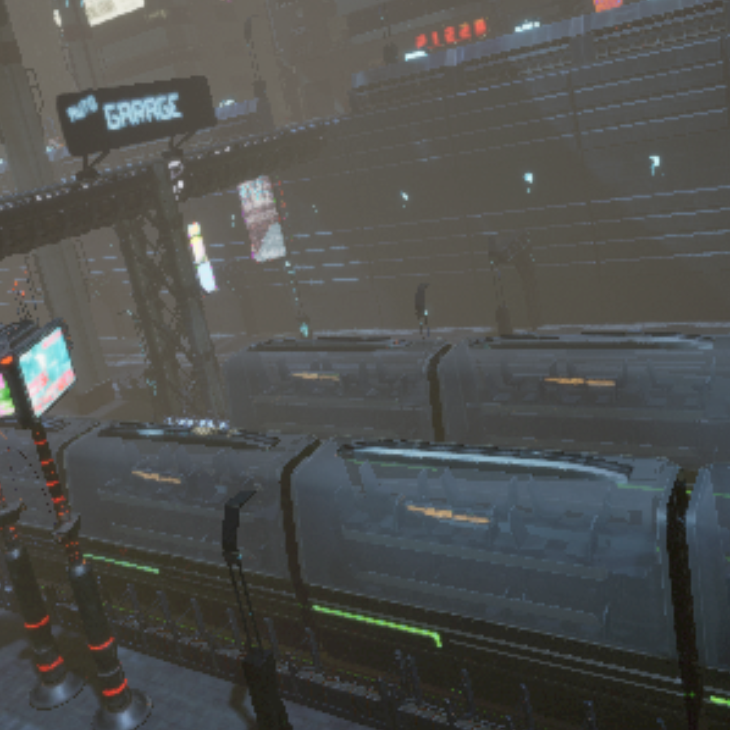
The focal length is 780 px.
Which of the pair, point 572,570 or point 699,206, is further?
point 699,206

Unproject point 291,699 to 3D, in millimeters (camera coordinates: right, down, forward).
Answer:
(-1789, 7412, 18565)

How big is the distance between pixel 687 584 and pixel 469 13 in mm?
38220

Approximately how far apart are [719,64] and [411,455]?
24164 mm

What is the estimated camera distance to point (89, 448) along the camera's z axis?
23428mm

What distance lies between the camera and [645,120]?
3427 cm

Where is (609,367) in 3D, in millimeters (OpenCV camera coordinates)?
(9739, -150, 33537)

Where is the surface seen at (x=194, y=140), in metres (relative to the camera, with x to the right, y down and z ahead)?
(-10.68, -14.03, 46.17)

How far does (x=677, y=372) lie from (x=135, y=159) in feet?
117

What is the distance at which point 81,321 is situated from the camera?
3945 cm

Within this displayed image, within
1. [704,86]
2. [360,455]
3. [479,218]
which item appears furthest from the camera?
[479,218]

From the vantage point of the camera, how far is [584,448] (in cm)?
2210

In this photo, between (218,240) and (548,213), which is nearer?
(548,213)

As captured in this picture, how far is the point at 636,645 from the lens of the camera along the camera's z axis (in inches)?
655

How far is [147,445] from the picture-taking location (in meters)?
35.2

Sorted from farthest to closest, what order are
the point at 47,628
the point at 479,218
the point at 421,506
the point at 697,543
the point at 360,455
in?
the point at 479,218
the point at 47,628
the point at 360,455
the point at 421,506
the point at 697,543

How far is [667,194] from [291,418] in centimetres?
1930

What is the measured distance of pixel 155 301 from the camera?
34584 mm

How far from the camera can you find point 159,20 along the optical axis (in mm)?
58761

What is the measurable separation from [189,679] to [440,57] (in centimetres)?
3020

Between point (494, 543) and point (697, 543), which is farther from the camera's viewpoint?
point (494, 543)

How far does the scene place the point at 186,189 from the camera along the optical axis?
3238cm

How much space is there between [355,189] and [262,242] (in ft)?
23.8
